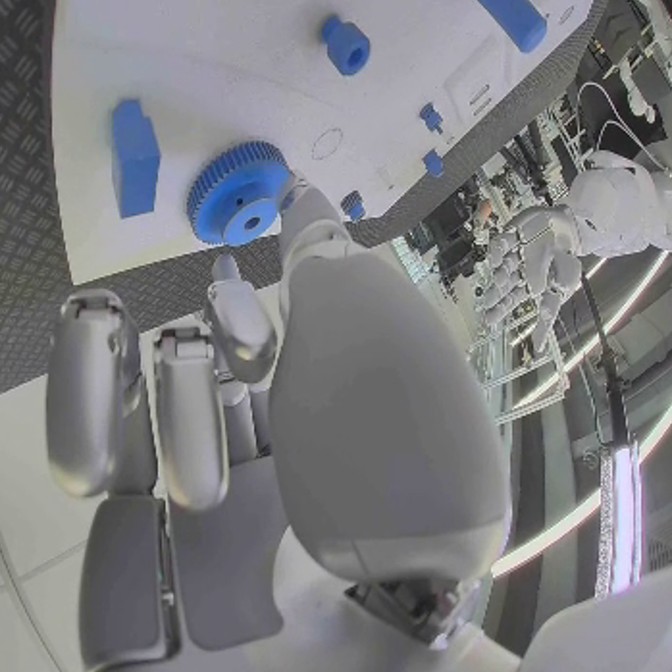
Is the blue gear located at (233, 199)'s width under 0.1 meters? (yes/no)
Yes
